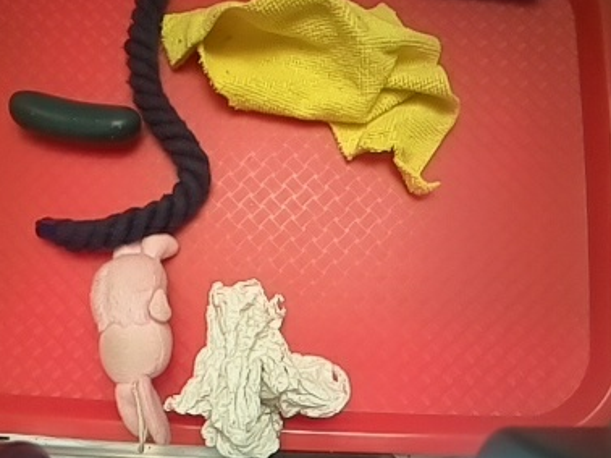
Which side should I shove the pink plush toy from, right or left, so it slides out of the frame across the closer side edge? -> Right
Sorting the pink plush toy and the dark green cucumber by pixel row counted from the top, largest first, which ends up first in the list: the dark green cucumber or the pink plush toy? -> The pink plush toy
If the photo is revealed on screen with a downward wipe, which of the dark green cucumber or the pink plush toy shows up first? -> The dark green cucumber
Hit the pink plush toy sideways toward the farthest side edge of the frame. Which way is that, right or left? -> Right
